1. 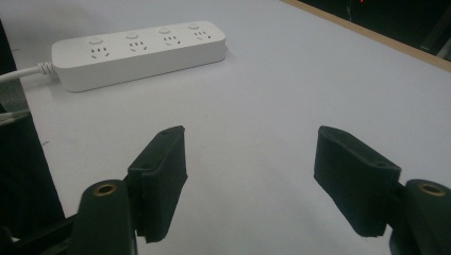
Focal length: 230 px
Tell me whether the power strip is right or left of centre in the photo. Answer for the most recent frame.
left
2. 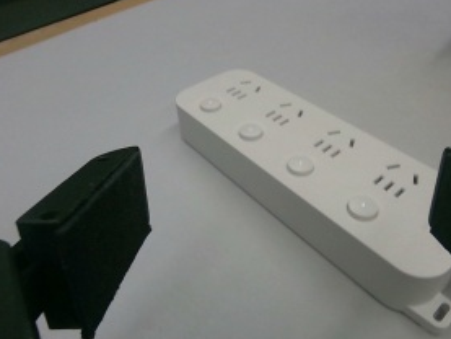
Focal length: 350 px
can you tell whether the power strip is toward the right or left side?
right
